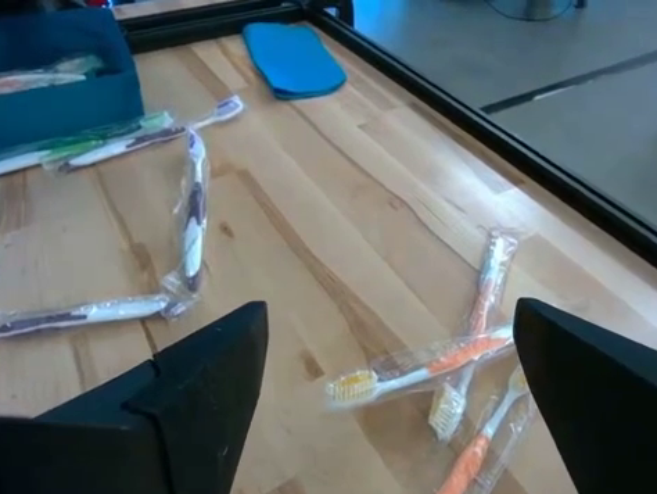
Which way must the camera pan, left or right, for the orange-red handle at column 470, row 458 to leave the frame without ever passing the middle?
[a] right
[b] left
b
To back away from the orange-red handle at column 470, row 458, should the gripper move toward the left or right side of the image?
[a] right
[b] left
b
